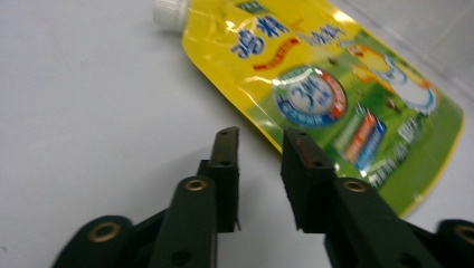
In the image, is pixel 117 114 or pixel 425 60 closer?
pixel 117 114

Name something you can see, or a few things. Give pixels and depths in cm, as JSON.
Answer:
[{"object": "pouch", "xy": [336, 95], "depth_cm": 14.0}]

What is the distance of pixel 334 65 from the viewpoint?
6.06 inches

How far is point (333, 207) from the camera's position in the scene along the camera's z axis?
70mm

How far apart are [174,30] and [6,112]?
0.368 ft

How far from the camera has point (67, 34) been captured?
0.536 feet

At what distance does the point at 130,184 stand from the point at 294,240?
3.31 inches

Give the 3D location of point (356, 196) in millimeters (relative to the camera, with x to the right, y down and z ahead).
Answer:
(33, 17, 66)

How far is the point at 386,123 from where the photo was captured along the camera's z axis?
5.49 inches

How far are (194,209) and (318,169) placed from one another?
3.8 centimetres

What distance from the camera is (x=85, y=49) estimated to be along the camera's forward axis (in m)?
0.159

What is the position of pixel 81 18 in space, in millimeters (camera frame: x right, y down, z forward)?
(-112, -84, 173)

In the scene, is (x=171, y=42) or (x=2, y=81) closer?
(x=2, y=81)

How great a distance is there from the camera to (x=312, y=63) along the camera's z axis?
151mm

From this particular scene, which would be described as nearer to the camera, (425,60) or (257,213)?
(257,213)

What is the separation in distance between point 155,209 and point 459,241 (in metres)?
0.107

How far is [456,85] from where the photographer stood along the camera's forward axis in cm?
20.3

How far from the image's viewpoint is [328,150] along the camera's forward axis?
0.112 meters
